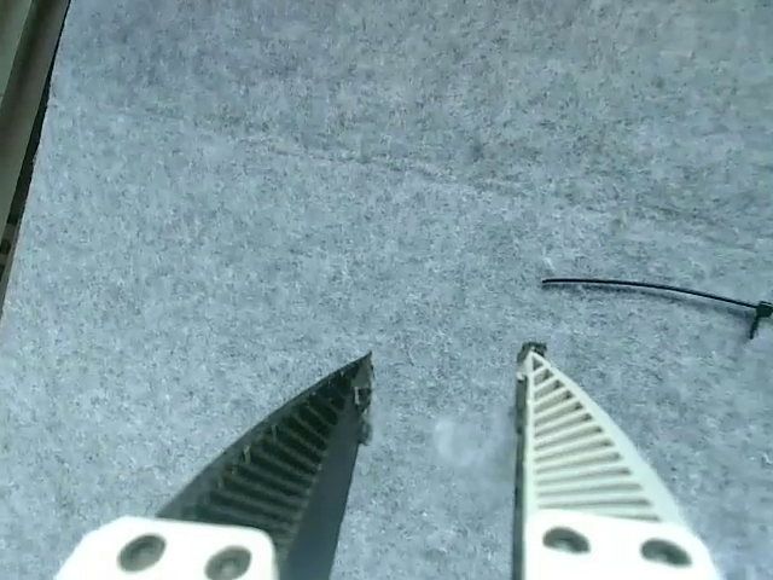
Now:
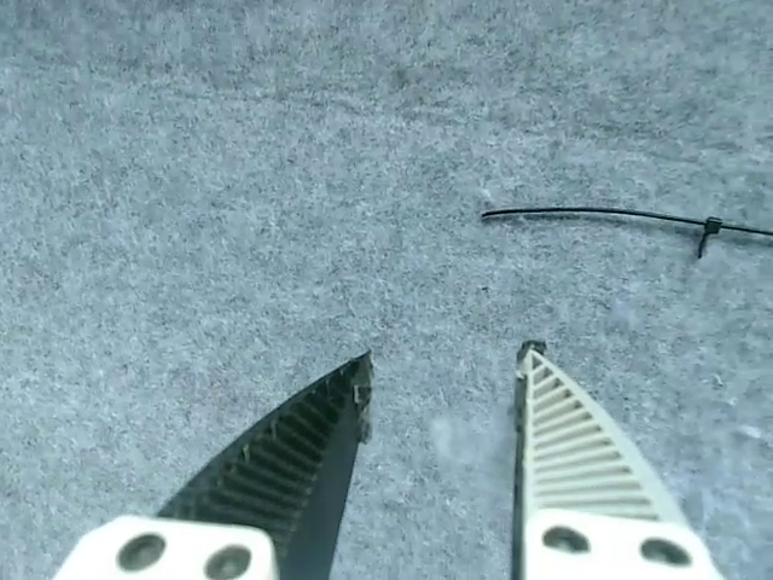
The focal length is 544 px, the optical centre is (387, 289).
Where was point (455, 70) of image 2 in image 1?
[527, 149]
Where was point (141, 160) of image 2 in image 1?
[231, 205]
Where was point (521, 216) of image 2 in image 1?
[579, 286]
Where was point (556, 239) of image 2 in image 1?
[612, 310]
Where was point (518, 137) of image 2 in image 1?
[582, 213]
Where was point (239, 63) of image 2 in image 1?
[330, 127]
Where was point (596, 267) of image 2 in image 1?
[650, 339]
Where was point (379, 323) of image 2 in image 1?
[436, 373]
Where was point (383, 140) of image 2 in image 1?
[455, 206]
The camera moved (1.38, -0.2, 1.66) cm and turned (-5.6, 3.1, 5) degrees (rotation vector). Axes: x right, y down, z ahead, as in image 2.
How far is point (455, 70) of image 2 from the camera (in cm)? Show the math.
In image 1: (527, 149)
Lens distortion: small
Without the rotation = (527, 149) rotated by (5.6, -3.1, -5) degrees = (485, 82)
Disparity in x = 485 - 455 = 30 px
Pixels from centre = 485 - 387 = 98 px
Depth = (focal length * move right - pixels from centre * move ahead) / disparity = (544 * 1.38 - 98 * 1.66) / 30 = (750.72 - 162.68) / 30 = 588.04 / 30 = 19.6 cm
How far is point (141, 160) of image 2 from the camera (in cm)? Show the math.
In image 1: (231, 205)
Lens distortion: small
Without the rotation = (231, 205) rotated by (5.6, -3.1, -5) degrees = (186, 163)
Disparity in x = 186 - 141 = 45 px
Pixels from centre = 186 - 387 = -201 px
Depth = (focal length * move right - pixels from centre * move ahead) / disparity = (544 * 1.38 - (-201) * 1.66) / 45 = (750.72 - (-333.66)) / 45 = 1084.38 / 45 = 24.1 cm
